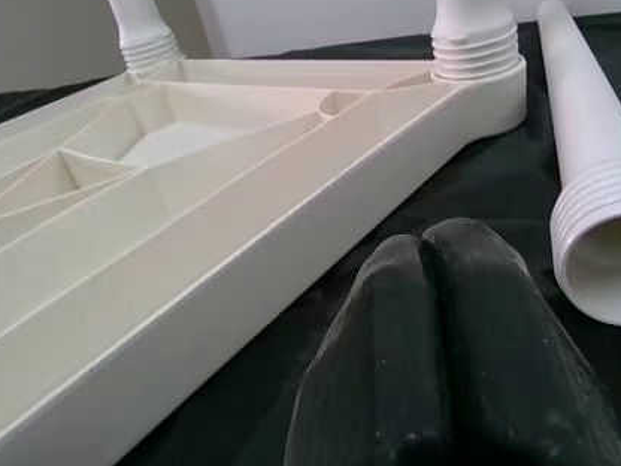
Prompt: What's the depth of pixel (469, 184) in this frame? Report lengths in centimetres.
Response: 27.6 cm from the camera.

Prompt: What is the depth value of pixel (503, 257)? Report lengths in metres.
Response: It's about 0.074 m away.

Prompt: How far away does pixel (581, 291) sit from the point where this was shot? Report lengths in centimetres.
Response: Maybe 17.0 cm.

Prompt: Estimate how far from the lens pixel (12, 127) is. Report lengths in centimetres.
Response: Its depth is about 46.0 cm.

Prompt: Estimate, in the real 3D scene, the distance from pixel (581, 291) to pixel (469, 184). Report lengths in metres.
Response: I get 0.113 m.

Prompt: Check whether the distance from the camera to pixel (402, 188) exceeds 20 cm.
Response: yes

